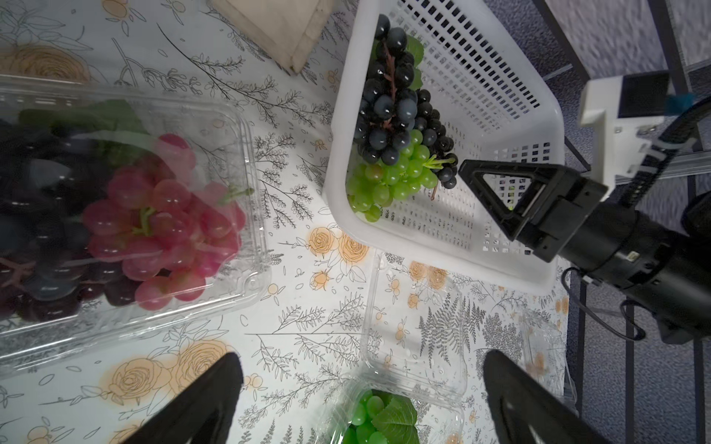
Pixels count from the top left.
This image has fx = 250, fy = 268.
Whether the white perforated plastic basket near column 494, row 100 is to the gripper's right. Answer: yes
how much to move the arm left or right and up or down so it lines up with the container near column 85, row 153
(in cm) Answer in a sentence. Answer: In the wrist camera view, aligning the jaws with the container near column 85, row 153 takes a move of 14.3 cm left and 5.9 cm up.
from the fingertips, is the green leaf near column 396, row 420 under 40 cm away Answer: yes
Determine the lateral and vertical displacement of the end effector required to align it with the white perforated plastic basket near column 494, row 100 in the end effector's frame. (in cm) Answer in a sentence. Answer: The in-plane displacement from the gripper axis to the white perforated plastic basket near column 494, row 100 amounts to 19.4 cm right and 7.0 cm up.
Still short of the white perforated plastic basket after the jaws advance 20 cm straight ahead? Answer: yes
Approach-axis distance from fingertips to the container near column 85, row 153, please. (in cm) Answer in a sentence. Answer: The container near column 85, row 153 lies ahead of the gripper tips, along the gripper axis, by 6.9 cm.
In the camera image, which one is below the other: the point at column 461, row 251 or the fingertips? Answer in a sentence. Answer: In the camera image, the fingertips are below the point at column 461, row 251.
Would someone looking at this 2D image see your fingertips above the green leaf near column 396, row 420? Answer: Yes.
